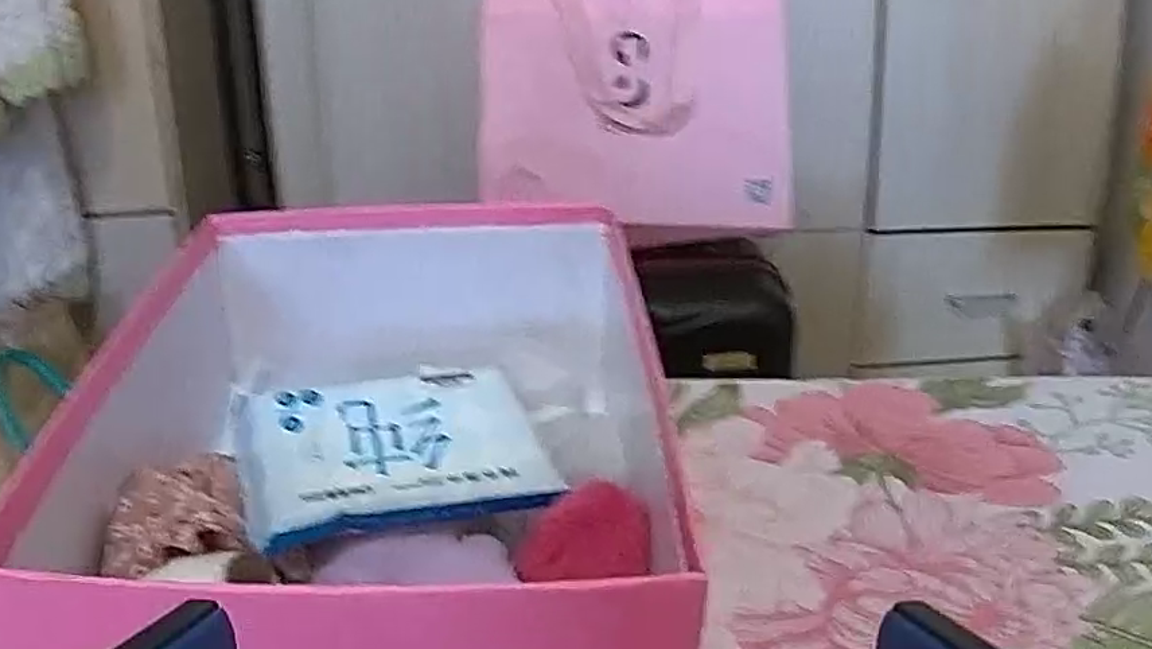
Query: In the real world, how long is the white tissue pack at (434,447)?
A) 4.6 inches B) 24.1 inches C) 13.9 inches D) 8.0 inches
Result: A) 4.6 inches
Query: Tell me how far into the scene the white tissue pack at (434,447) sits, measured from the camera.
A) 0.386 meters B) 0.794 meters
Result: A) 0.386 meters
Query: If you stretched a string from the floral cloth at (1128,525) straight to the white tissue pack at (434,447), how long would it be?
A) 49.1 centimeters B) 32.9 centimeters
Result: B) 32.9 centimeters
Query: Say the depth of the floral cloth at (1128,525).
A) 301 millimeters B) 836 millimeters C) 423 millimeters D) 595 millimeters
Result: C) 423 millimeters
